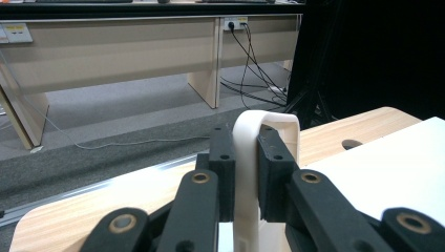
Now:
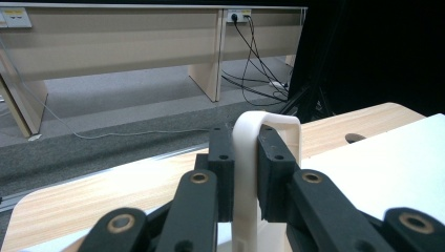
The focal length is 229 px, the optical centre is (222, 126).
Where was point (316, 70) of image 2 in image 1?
[314, 75]
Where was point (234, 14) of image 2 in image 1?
[231, 22]
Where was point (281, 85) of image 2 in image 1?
[280, 90]
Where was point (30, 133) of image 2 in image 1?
[32, 145]
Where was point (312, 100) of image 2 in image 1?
[311, 104]
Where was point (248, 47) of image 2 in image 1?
[245, 54]
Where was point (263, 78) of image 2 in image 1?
[262, 83]
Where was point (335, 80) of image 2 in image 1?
[333, 84]
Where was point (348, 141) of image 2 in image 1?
[345, 147]
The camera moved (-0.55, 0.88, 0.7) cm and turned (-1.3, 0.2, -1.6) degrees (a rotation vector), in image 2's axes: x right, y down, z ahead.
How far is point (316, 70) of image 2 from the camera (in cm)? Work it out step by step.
Same point in image 1: (314, 75)
Lens distortion: small
Corrected for the turn = (314, 75) rotated by (1.3, -0.2, 1.6) degrees = (315, 72)
Parallax in y = 72 - 70 = 2 px, too small to triangulate
Estimated depth: about 135.7 cm
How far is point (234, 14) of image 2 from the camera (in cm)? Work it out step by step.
Same point in image 1: (231, 22)
Lens distortion: small
Corrected for the turn = (231, 22) rotated by (1.3, -0.2, 1.6) degrees = (233, 16)
Parallax in y = 16 - 14 = 2 px, too small to triangulate
Estimated depth: about 143.1 cm
